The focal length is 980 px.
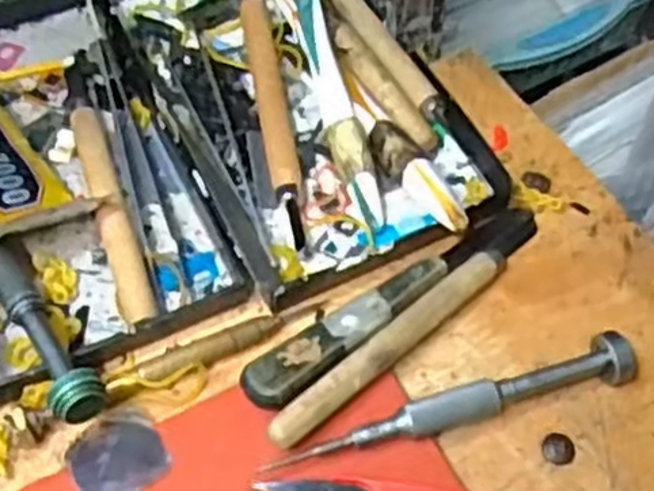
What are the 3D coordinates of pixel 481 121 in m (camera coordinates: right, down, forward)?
(0.063, -0.051, 0.398)

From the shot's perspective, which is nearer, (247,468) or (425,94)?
(247,468)

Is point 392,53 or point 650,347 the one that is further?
point 392,53

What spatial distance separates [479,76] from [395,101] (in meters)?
0.052

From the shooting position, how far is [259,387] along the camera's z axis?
0.317m

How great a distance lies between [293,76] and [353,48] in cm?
2.8

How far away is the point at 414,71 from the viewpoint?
38.8 cm

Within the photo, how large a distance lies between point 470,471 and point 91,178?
0.174m

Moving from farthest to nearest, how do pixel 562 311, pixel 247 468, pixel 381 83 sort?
pixel 381 83
pixel 562 311
pixel 247 468

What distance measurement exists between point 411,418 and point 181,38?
196 mm

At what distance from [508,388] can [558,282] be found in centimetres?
5.6

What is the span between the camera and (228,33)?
41.6 cm

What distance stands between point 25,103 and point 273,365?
0.162 m

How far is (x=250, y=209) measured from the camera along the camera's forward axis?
36.5cm

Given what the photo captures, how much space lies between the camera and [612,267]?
0.361 m

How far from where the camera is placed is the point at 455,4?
567 mm

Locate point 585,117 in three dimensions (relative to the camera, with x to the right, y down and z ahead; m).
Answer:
(0.136, -0.068, 0.510)

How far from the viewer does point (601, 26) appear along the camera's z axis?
56.3 cm

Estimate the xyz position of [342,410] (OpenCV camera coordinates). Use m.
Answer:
(0.005, 0.053, 0.319)

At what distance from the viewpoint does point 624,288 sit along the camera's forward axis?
1.168ft

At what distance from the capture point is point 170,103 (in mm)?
389

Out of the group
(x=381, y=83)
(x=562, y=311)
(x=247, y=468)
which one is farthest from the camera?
(x=381, y=83)

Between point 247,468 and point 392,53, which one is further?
point 392,53
